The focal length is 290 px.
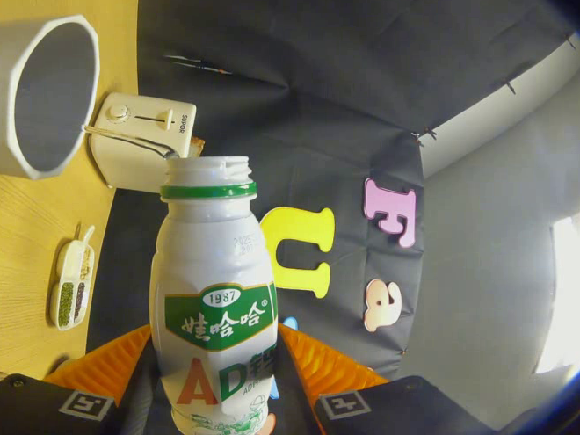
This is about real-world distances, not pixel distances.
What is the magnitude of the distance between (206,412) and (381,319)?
1201 millimetres

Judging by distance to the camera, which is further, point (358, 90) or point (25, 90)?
point (358, 90)

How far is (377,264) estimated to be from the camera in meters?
1.223

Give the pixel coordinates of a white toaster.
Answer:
[138,141]

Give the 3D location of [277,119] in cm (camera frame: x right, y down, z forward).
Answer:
(-3.8, -47.9, 116.8)

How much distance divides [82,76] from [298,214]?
38.27 inches

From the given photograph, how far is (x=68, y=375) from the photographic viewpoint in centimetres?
6.8

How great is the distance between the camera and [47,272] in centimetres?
30.6

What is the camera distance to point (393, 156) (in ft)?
4.964

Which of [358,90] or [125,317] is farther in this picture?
[358,90]

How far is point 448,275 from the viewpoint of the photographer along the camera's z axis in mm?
2485

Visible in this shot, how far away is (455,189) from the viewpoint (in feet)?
9.035

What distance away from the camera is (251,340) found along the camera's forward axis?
4.20 inches

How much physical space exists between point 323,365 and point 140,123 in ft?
1.783

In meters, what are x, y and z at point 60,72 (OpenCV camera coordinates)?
(-0.147, -0.117, 0.124)

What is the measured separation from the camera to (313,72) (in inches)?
43.64

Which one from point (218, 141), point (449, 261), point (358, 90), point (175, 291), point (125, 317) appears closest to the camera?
point (175, 291)

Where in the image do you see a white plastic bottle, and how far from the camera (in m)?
(213, 273), 0.097 m

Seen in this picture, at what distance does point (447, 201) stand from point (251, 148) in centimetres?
255.5
